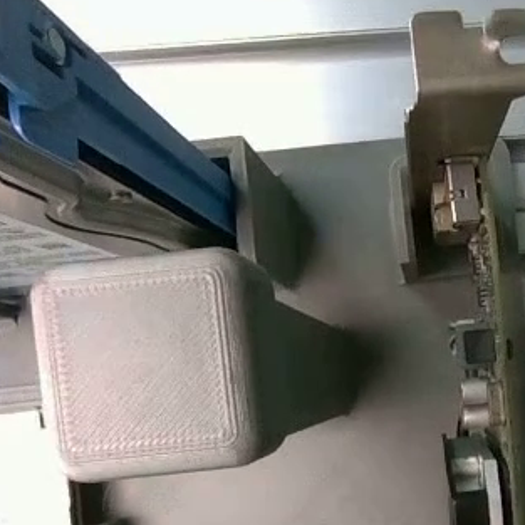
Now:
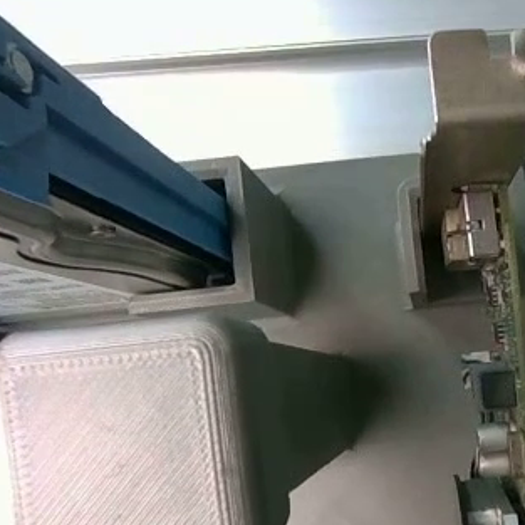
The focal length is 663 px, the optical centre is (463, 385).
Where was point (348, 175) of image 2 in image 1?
[344, 158]
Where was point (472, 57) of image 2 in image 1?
[447, 35]
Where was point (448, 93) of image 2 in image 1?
[427, 66]
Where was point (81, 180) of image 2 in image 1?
[104, 146]
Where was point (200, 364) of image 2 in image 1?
[213, 288]
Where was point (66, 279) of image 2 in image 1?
[84, 244]
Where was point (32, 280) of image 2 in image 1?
[53, 245]
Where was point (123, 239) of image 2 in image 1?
[138, 206]
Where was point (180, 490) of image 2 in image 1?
[195, 394]
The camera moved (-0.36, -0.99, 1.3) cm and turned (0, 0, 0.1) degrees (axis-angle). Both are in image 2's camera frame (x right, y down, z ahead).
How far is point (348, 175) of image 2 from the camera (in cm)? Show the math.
Same point in image 1: (344, 158)
Lens distortion: small
Corrected for the turn = (344, 158) rotated by (0, 0, -0.1) degrees = (344, 158)
Shift in y = 158 - 175 = -17 px
Pixels from centre = 158 - 385 = -227 px
Depth = (focal length * move down - pixels from centre * move ahead) / shift = (663 * (-0.99) - (-227) * 1.3) / (-17) = (-656.37 - (-295.1)) / (-17) = -361.27 / (-17) = 21.3 cm
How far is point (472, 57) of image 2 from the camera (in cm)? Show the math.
Same point in image 1: (447, 35)
Lens distortion: small
Corrected for the turn = (447, 35) rotated by (0, 0, -0.1) degrees = (446, 35)
Shift in x = 446 - 472 = -26 px
Pixels from centre = 446 - 463 = -17 px
Depth = (focal length * move right - pixels from centre * move ahead) / shift = (663 * (-0.36) - (-17) * 1.3) / (-26) = (-238.68 - (-22.1)) / (-26) = -216.58 / (-26) = 8.3 cm
